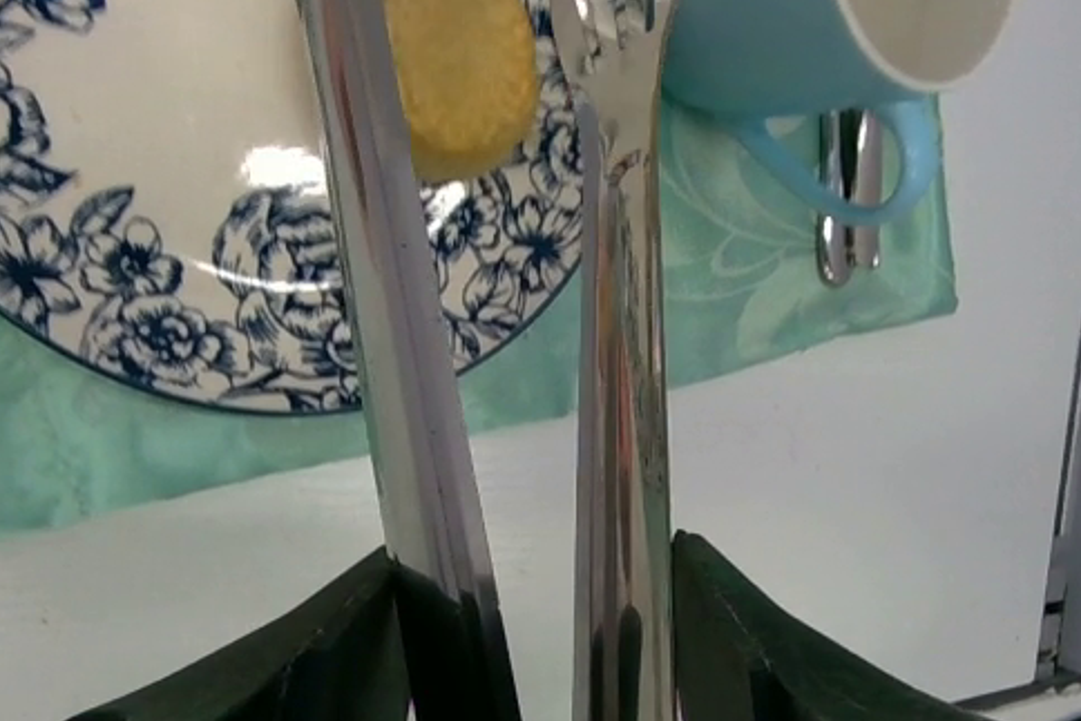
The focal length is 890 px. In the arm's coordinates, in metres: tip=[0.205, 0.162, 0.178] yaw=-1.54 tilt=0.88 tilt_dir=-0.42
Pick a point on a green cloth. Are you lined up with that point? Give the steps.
Green cloth: pixel (27, 440)
Spot straight below the gripper: (342, 466)
Error right in the image ≈ -0.086 m
Error up in the image ≈ 0.014 m
Image right, in the arm's axes = (cos(yaw), sin(yaw)) = (cos(-1.54), sin(-1.54)) = (0.031, -1.000)
Image up, in the arm's axes = (-sin(yaw), cos(yaw)) = (1.000, 0.031)
Move = error right × image right + error up × image up = -0.086 × (0.031, -1.000) + 0.014 × (1.000, 0.031) = (0.011, 0.086) m
Goal = tip + move = (0.205, 0.162) + (0.011, 0.086) = (0.216, 0.248) m
Distance to move = √(0.011² + 0.086²) = 0.087 m
Lined up (within 0.02 m)? 0.087 ≥ 0.02, so no
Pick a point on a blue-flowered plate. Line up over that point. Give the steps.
Blue-flowered plate: pixel (88, 103)
Spot straight below the gripper: (342, 466)
Error right in the image ≈ -0.066 m
Error up in the image ≈ 0.102 m
Image right, in the arm's axes = (cos(yaw), sin(yaw)) = (cos(-1.54), sin(-1.54)) = (0.031, -1.000)
Image up, in the arm's axes = (-sin(yaw), cos(yaw)) = (1.000, 0.031)
Move = error right × image right + error up × image up = -0.066 × (0.031, -1.000) + 0.102 × (1.000, 0.031) = (0.100, 0.069) m
Goal = tip + move = (0.205, 0.162) + (0.100, 0.069) = (0.305, 0.231) m
Distance to move = √(0.100² + 0.069²) = 0.121 m
Lined up before moving (within 0.02 m)? 0.121 ≥ 0.02, so no
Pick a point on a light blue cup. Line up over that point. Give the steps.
Light blue cup: pixel (818, 10)
Spot straight below the gripper: (342, 466)
Error right in the image ≈ 0.107 m
Error up in the image ≈ 0.124 m
Image right, in the arm's axes = (cos(yaw), sin(yaw)) = (cos(-1.54), sin(-1.54)) = (0.031, -1.000)
Image up, in the arm's axes = (-sin(yaw), cos(yaw)) = (1.000, 0.031)
Move = error right × image right + error up × image up = 0.107 × (0.031, -1.000) + 0.124 × (1.000, 0.031) = (0.127, -0.103) m
Goal = tip + move = (0.205, 0.162) + (0.127, -0.103) = (0.332, 0.059) m
Distance to move = √(0.127² + (-0.103)²) = 0.164 m
Lined up before moving (within 0.02 m)? 0.164 ≥ 0.02, so no
